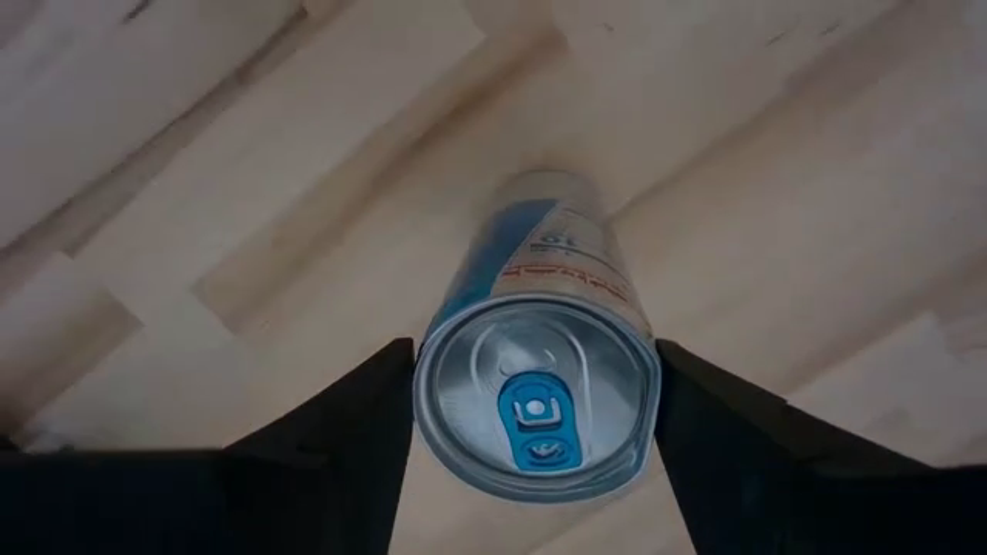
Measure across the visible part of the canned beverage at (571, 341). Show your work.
True span ≈ 4.5 cm
Edge pixels: (435, 319), (656, 355)
Span in pixels = √((656 - 435)² + (355 - 319)²) = 224 px
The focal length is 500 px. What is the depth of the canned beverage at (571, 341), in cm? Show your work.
Depth = focal length × true span / span in pixels = 500 × 4.5 / 224 = 10.0 cm
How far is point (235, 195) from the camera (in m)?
0.217
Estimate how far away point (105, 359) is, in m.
0.238
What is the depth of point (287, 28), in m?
0.197
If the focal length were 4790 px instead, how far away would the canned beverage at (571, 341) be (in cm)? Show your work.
Depth = focal length × true span / span in pixels = 4790 × 4.5 / 224 = 96.2 cm
